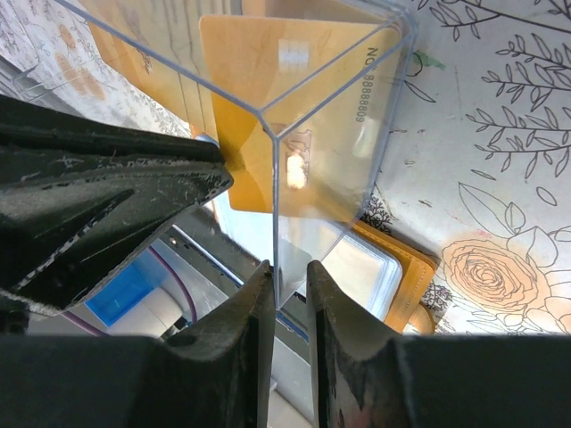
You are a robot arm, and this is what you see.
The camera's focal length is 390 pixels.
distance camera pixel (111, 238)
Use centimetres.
14.2
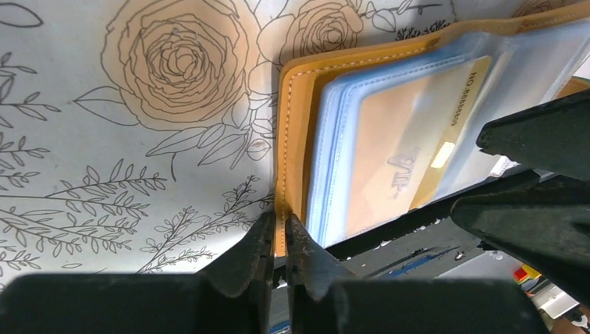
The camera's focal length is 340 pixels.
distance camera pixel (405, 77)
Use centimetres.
11.3
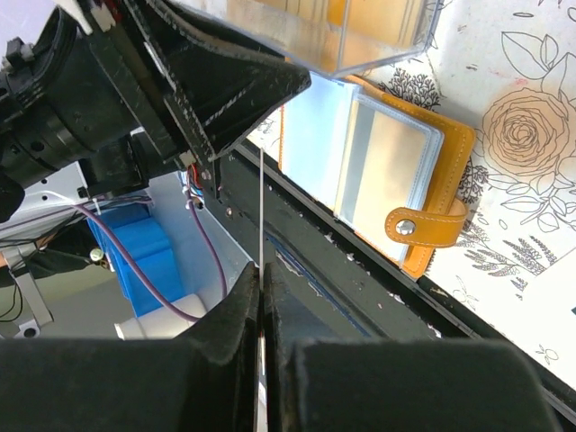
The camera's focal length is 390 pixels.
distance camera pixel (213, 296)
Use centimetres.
69.3
